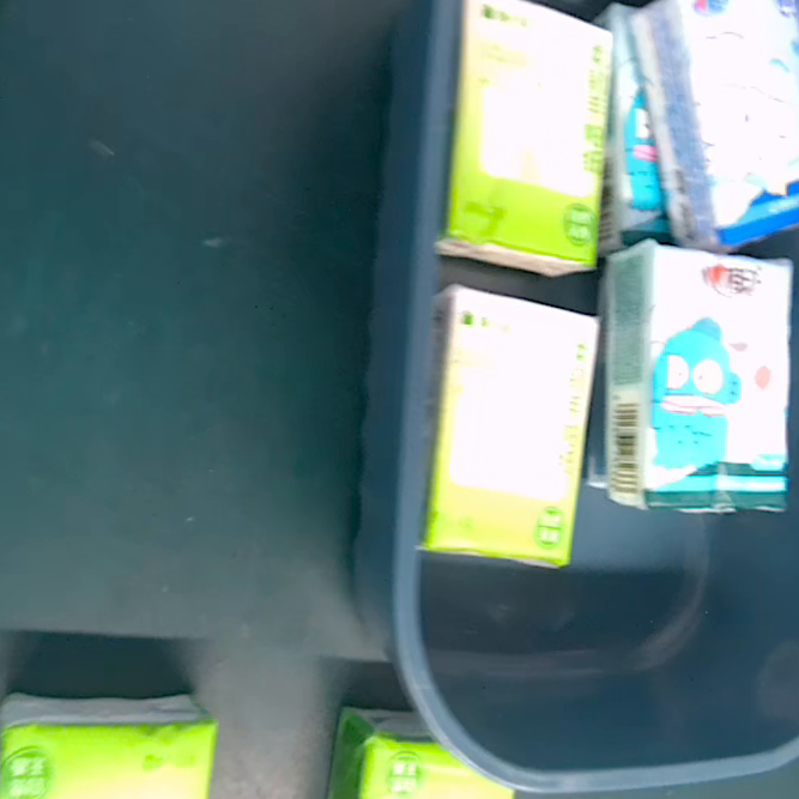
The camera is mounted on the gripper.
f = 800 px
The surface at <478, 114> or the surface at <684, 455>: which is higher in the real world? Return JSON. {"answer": "surface at <684, 455>"}
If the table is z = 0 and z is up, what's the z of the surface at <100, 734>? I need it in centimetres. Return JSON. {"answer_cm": 2.5}
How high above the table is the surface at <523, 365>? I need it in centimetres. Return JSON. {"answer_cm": 2.8}
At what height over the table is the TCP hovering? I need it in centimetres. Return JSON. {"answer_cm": 14.6}
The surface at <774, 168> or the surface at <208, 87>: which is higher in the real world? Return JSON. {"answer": "surface at <774, 168>"}
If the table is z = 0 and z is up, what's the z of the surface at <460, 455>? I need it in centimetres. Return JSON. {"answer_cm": 2.8}
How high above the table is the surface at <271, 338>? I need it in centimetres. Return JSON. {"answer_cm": 0.0}
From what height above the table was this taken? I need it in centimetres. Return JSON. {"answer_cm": 23.4}
